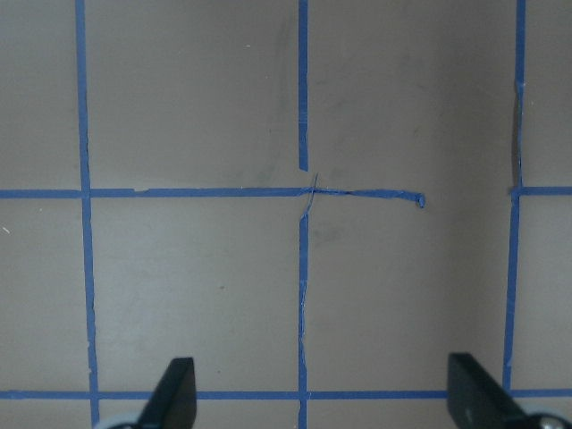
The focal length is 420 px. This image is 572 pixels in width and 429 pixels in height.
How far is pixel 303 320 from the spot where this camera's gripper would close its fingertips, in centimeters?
31.8

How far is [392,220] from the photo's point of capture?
18.17 inches

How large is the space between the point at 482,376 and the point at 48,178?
1.546 ft

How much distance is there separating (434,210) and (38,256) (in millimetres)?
447

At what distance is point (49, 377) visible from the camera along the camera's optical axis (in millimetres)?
481

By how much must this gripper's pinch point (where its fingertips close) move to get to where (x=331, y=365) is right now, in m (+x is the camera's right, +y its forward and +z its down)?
(0.038, 0.318, 0.115)

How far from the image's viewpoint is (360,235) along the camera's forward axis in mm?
463

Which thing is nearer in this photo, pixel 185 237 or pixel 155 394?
pixel 155 394

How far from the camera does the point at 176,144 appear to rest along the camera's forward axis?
1.488 feet

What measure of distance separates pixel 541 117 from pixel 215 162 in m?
0.358

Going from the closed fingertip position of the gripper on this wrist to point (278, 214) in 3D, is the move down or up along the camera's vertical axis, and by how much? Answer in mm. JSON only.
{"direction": "up", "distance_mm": 59}

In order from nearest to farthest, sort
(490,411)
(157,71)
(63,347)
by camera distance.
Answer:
1. (490,411)
2. (157,71)
3. (63,347)

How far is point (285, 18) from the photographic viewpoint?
44.0 cm

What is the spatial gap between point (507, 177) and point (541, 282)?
12.7 centimetres

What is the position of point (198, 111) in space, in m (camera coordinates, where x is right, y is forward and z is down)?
(-0.096, 0.450, -0.114)

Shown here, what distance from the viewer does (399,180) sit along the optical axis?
1.499 ft

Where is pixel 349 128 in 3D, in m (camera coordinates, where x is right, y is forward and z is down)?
(0.068, 0.452, -0.095)

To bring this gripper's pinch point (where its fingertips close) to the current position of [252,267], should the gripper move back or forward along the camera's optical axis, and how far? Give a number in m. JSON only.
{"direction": "forward", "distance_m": 0.307}

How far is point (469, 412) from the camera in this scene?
0.419 ft

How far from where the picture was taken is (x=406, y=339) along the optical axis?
475 millimetres

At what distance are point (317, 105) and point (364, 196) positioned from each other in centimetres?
11.2

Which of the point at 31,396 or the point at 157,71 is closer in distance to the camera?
the point at 157,71

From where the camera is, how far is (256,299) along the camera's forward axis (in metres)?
0.471

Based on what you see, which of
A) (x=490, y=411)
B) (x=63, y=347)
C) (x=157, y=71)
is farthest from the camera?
(x=63, y=347)

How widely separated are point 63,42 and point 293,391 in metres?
0.464

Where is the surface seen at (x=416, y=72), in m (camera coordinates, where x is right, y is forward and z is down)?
(0.138, 0.445, -0.154)

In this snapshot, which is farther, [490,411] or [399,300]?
[399,300]
